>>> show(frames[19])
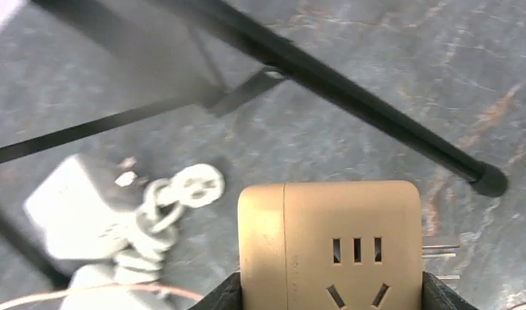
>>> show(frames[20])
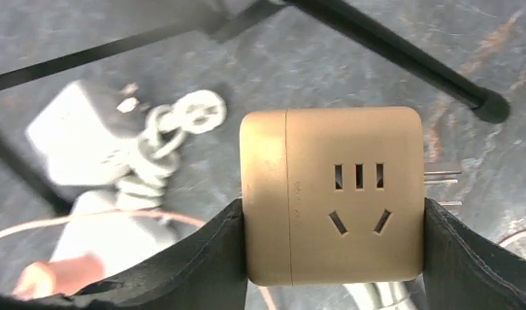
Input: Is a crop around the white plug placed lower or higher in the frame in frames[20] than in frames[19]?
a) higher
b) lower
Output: a)
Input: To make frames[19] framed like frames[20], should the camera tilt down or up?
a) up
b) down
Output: b)
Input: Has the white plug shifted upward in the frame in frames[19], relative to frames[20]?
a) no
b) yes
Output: a)
